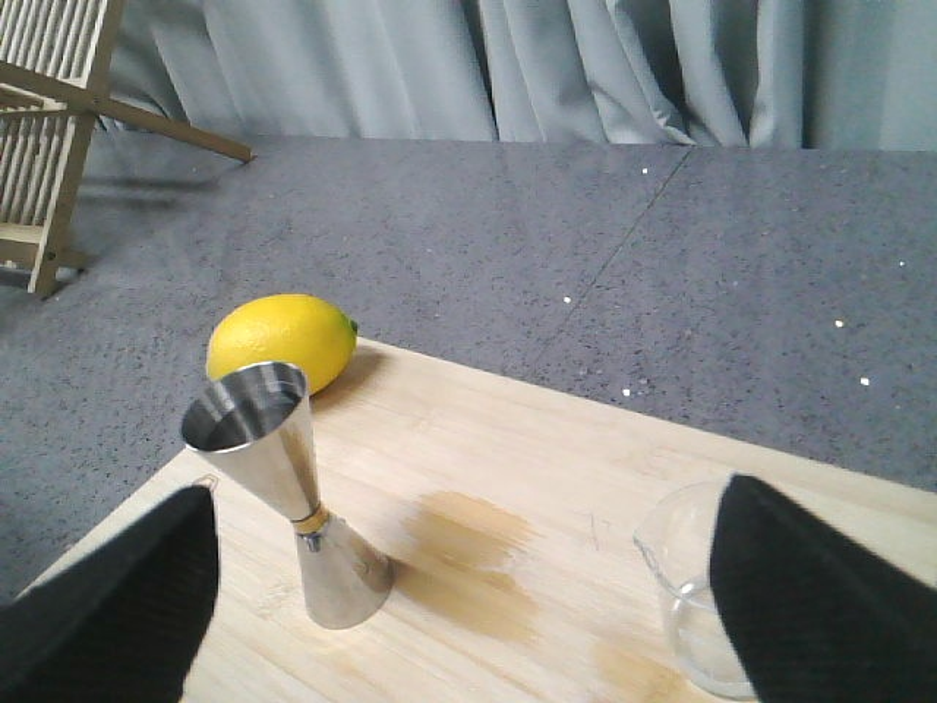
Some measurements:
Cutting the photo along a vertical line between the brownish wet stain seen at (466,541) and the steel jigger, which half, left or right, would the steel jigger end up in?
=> left
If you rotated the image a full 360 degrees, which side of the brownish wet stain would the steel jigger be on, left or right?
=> left
